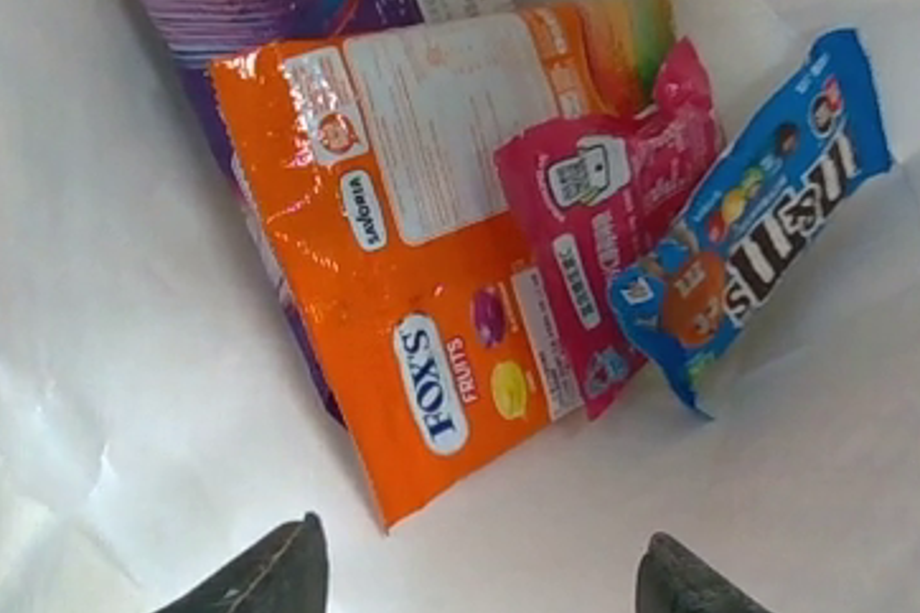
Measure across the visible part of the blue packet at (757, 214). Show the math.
Real size: about 12.3 cm
Opposite edges: (646, 354), (870, 74)
Apparent size = sqrt((870 - 646)^2 + (354 - 74)^2) = 359 px
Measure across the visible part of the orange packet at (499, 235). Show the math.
Real size: about 12.4 cm
Opposite edges: (436, 27), (555, 419)
Apparent size = sqrt((555 - 436)^2 + (419 - 27)^2) = 410 px
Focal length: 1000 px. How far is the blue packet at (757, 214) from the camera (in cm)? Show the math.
Distance = focal length * real size / apparent size = 1000 * 12.3 / 359 = 34.3 cm
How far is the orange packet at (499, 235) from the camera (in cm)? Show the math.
Distance = focal length * real size / apparent size = 1000 * 12.4 / 410 = 30.2 cm
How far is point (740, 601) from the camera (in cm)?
11.5
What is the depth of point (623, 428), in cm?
33.4
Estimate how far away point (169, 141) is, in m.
0.306
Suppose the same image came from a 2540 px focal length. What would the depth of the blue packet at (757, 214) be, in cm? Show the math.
Distance = focal length * real size / apparent size = 2540 * 12.3 / 359 = 87.0 cm
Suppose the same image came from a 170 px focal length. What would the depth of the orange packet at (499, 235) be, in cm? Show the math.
Distance = focal length * real size / apparent size = 170 * 12.4 / 410 = 5.1 cm
